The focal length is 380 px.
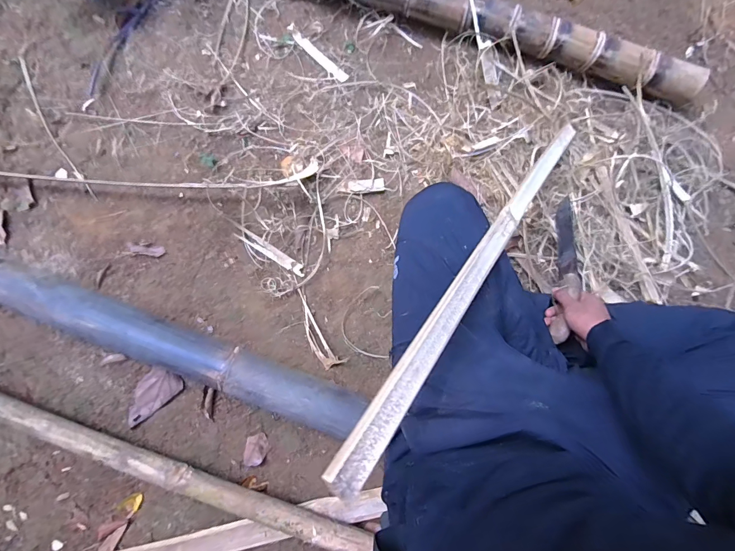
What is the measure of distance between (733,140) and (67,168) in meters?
1.521

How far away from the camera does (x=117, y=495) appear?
716 millimetres

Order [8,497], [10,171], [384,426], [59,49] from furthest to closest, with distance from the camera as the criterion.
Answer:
[59,49], [10,171], [8,497], [384,426]

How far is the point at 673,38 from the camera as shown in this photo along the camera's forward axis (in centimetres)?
97.0

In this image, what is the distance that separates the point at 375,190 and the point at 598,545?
0.708 meters

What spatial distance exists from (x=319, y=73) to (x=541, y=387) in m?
0.820

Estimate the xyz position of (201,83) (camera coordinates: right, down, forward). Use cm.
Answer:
(-38.0, -44.0, 89.9)

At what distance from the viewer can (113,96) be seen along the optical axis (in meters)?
0.898

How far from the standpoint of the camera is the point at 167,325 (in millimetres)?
705

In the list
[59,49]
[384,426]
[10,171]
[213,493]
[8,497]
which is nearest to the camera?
[384,426]

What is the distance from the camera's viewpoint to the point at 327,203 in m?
0.835

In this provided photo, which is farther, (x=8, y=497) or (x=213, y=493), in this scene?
(x=8, y=497)

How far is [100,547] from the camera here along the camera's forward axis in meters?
0.685

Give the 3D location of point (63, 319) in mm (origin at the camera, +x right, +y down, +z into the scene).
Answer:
(-543, 80, 694)

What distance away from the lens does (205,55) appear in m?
0.918

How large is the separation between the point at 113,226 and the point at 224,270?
261mm

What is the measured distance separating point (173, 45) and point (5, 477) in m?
0.973

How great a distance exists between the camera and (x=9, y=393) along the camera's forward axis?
73.9cm

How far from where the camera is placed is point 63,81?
920mm

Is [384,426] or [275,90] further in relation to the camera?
[275,90]

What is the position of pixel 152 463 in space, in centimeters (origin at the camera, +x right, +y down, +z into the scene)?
(-36.6, 32.3, 65.0)

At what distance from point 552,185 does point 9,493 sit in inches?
47.97

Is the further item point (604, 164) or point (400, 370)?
point (604, 164)
